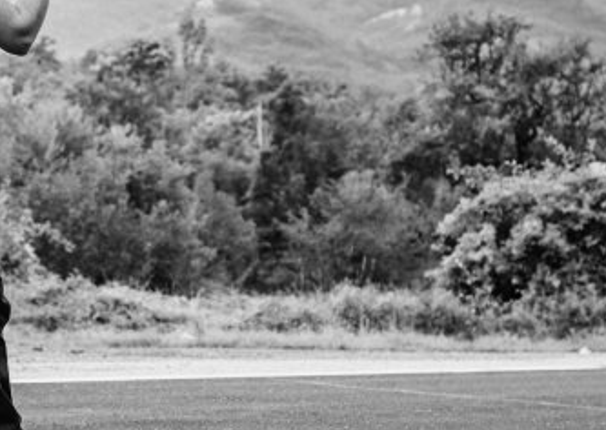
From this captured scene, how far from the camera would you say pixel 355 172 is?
5737 centimetres

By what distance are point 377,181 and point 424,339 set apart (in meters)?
40.6

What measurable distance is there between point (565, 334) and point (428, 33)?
43.3 m

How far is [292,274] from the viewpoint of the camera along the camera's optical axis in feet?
169

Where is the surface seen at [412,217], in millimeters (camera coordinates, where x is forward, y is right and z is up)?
(54825, 3834, -80)

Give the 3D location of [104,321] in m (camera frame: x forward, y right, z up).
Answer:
(17.31, -2.25, -1.21)

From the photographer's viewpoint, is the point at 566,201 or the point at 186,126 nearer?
the point at 566,201

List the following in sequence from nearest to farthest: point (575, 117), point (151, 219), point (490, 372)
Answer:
point (490, 372), point (151, 219), point (575, 117)

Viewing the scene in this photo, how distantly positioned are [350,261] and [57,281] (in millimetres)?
33827

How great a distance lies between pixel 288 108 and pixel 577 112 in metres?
11.2

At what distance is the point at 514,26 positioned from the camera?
2424 inches

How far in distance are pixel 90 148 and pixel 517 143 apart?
71.1 ft

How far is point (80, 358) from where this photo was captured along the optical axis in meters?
12.8

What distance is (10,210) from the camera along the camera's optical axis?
24.3 m

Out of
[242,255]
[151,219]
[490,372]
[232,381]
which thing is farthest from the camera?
[242,255]

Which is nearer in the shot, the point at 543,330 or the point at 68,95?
the point at 543,330

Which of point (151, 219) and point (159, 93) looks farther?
point (159, 93)

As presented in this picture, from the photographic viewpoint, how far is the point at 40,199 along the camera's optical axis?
36483 millimetres

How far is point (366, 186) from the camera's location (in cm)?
5533

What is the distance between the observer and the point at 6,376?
4944 mm

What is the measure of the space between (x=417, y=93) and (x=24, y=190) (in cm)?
2843

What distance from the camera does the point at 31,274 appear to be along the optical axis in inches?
747

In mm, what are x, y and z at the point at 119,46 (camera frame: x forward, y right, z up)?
(65227, -7884, 7233)
